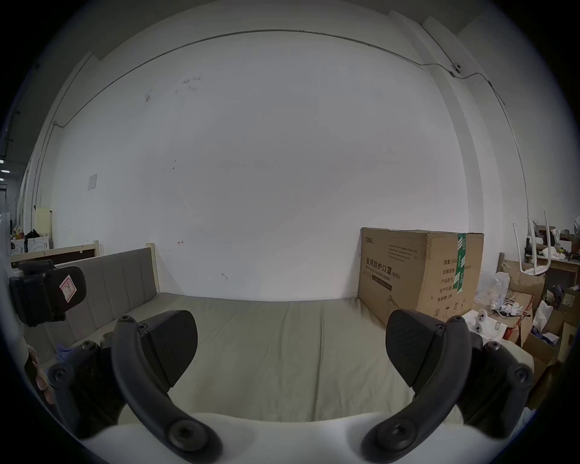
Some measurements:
Depth estimate for the point at <270, 146>, please.
Answer:
105.8 centimeters
distance from the point at <307, 84> to the point at <270, 146>?
Answer:
66.4 centimeters
Which lies at a shorter distance from the camera: the point at <264, 90> or the point at <325, 376>?
Answer:
The point at <325, 376>
I need the actual distance from the point at <193, 138> to the point at <359, 322>, not the on-screen one.
Answer:
161.8 centimeters
